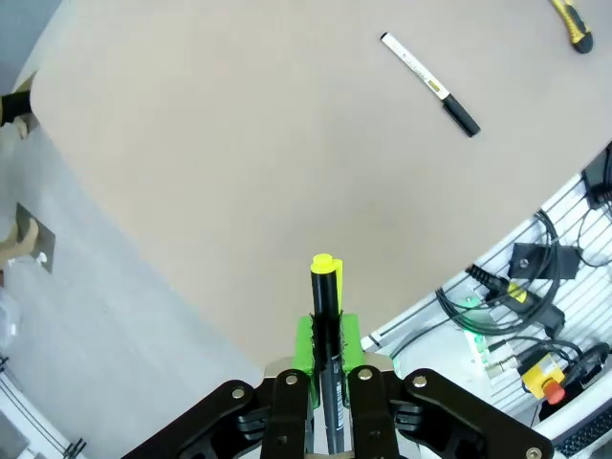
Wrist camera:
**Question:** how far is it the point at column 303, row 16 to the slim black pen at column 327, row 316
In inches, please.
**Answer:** around 12.1 inches

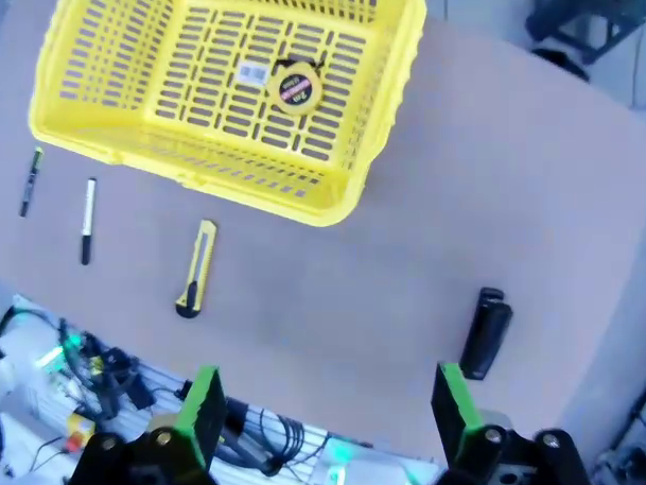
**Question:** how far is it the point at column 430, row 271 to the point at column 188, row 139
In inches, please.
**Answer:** around 13.5 inches

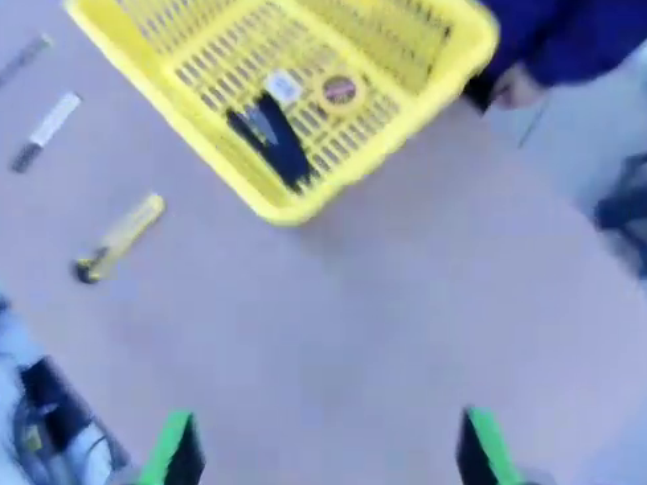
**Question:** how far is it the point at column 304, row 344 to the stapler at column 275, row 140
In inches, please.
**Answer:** around 9.0 inches

